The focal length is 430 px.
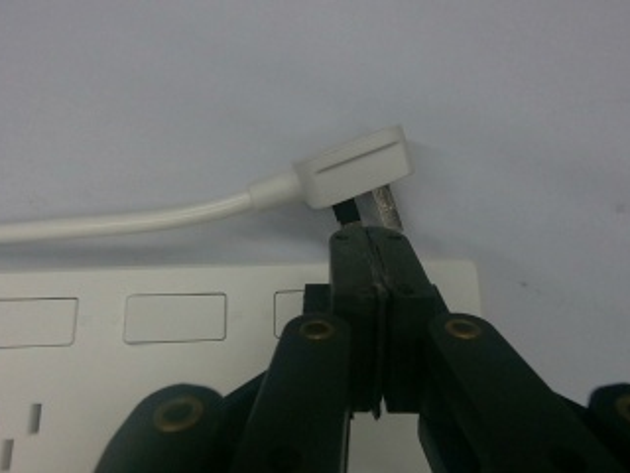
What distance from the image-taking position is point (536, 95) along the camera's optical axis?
0.172 m

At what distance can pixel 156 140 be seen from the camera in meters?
0.168

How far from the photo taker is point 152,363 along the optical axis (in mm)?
125

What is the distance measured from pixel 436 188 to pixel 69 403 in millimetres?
139

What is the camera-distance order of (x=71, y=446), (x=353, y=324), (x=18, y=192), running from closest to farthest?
(x=353, y=324) → (x=71, y=446) → (x=18, y=192)

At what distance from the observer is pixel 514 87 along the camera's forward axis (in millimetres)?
173

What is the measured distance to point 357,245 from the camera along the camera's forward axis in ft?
0.303

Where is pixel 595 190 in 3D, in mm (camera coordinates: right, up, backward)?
(109, 18, -162)

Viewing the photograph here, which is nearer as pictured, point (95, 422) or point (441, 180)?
point (95, 422)

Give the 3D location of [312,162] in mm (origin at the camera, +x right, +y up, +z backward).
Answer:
(-1, 22, -127)

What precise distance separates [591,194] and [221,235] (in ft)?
0.468

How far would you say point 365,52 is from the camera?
0.177 metres

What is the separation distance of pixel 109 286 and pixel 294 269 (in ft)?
0.183

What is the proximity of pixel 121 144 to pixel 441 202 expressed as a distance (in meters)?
0.125

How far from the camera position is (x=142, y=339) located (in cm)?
12.6

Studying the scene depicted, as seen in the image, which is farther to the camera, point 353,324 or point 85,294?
point 85,294

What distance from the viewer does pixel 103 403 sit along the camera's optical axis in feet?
0.402

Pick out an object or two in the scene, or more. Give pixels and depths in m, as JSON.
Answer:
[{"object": "flat white plug", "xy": [355, 168], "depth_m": 0.129}]
